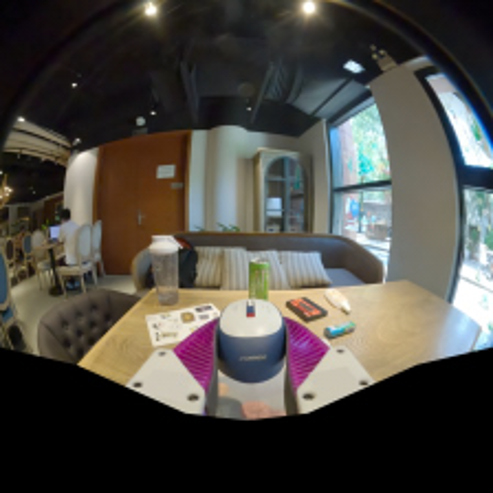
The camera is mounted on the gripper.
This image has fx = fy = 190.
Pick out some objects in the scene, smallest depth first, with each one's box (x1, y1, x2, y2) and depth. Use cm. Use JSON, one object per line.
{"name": "white plastic object", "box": [295, 346, 374, 414], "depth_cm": 6.9}
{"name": "white plastic object", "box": [125, 350, 205, 416], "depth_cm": 7.0}
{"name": "blue cylindrical object", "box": [324, 321, 354, 339], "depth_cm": 39.6}
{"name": "white sticker sheet", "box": [145, 304, 220, 348], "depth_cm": 43.0}
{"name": "clear plastic bottle", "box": [150, 235, 180, 306], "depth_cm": 52.1}
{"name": "black and red box", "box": [286, 297, 328, 321], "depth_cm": 52.8}
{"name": "green can", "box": [249, 258, 271, 299], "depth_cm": 52.9}
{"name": "white plastic object", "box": [324, 288, 350, 313], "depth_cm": 58.3}
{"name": "striped pillow", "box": [280, 251, 332, 288], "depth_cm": 136.9}
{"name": "striped pillow", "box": [220, 251, 291, 291], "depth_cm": 138.3}
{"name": "black backpack", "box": [145, 249, 198, 288], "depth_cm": 142.0}
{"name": "striped pillow", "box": [194, 246, 244, 288], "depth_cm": 151.4}
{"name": "brown leather sofa", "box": [132, 231, 385, 295], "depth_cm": 153.5}
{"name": "glass door cabinet", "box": [255, 150, 313, 233], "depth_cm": 273.2}

